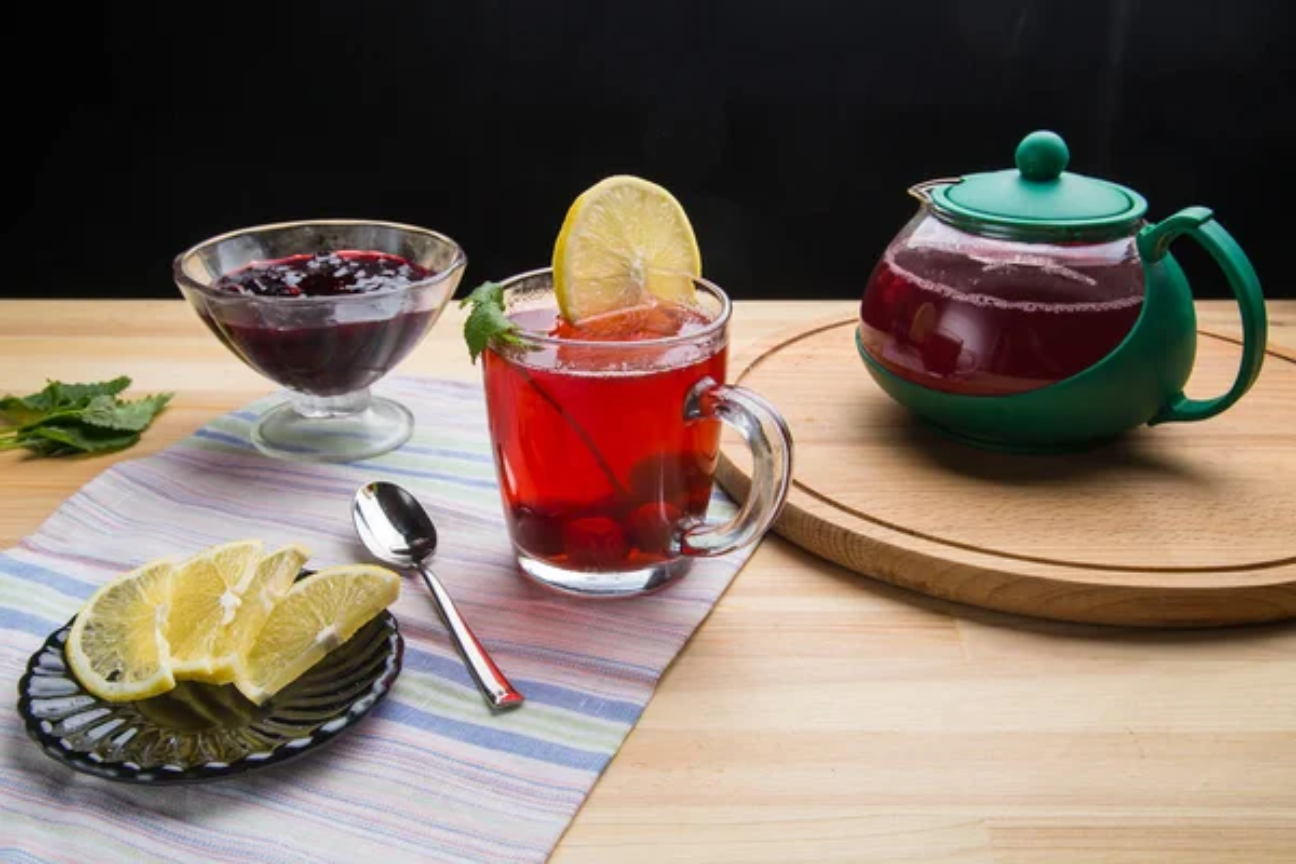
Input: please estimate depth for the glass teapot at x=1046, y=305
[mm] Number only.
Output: 785
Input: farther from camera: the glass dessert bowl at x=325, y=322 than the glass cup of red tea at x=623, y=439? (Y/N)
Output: Y
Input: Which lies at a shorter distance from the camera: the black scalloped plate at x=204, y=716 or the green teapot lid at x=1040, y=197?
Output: black scalloped plate
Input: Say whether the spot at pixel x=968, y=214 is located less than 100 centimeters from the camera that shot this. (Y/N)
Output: Y
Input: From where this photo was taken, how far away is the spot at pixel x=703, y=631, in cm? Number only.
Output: 71.0
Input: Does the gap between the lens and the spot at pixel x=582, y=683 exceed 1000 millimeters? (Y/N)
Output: N
